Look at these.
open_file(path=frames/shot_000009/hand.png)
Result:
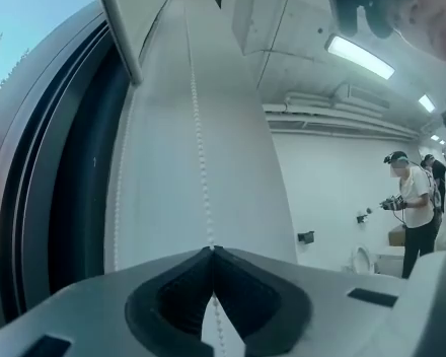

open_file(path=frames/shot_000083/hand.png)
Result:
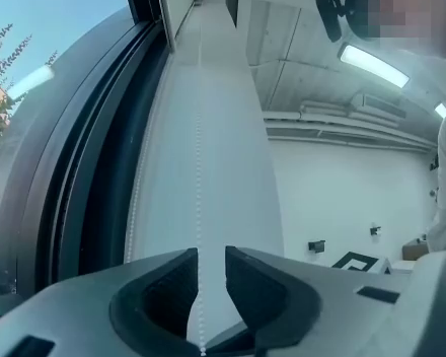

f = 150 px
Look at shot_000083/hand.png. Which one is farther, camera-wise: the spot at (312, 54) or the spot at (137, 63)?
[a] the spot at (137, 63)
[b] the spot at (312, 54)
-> b
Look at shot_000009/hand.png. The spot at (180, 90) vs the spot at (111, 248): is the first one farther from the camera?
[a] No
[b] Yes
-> b
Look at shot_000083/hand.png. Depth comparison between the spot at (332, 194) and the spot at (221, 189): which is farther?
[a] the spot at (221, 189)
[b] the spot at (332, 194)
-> b
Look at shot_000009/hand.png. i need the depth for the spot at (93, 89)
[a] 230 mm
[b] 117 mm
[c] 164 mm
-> c
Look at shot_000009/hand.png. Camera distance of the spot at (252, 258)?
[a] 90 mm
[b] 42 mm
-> a
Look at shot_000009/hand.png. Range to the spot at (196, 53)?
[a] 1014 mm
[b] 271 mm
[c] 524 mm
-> b
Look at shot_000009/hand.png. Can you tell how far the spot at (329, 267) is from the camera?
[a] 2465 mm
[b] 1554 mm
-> b
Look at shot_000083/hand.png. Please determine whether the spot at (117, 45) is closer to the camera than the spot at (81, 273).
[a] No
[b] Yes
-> a
